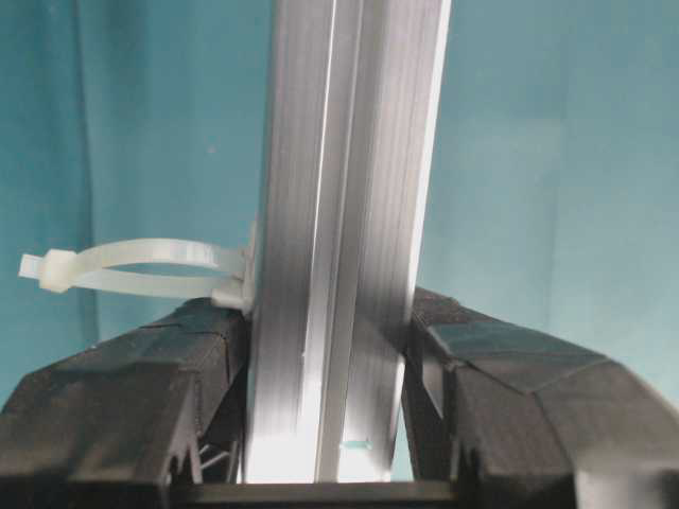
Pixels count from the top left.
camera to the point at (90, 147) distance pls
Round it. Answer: Approximately 47 cm
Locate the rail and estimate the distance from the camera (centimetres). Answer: (340, 212), 11 cm
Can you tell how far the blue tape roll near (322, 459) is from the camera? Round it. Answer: Not visible
